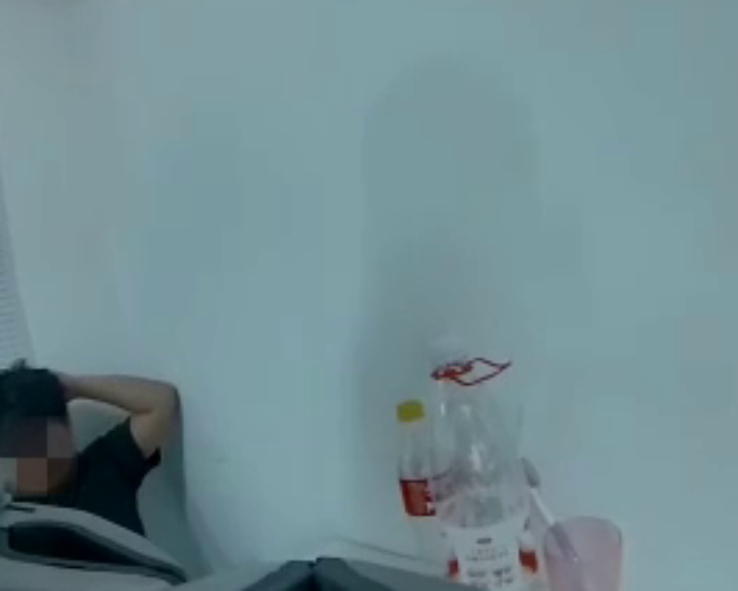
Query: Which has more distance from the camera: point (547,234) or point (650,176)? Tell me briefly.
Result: Ranking point (650,176) and point (547,234) by depth, the farther comes out as point (547,234).
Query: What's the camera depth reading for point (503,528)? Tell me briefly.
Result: Measured from the camera, point (503,528) is 32.8 cm away.
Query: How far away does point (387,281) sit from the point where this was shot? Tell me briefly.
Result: Point (387,281) has a depth from the camera of 48.2 cm.
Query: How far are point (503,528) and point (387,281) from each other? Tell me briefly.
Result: The segment joining point (503,528) and point (387,281) has a length of 28.5 cm.
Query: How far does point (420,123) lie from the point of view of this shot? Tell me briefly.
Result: The range from the camera to point (420,123) is 43.8 cm.
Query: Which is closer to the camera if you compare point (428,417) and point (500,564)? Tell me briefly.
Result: Out of point (428,417) and point (500,564), closest to the camera is point (500,564).
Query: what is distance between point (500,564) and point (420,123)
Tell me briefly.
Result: The real-world distance between point (500,564) and point (420,123) is approximately 44.0 cm.
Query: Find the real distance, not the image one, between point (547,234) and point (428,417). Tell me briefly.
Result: Taking depth into account, point (547,234) and point (428,417) are 23.1 cm apart.
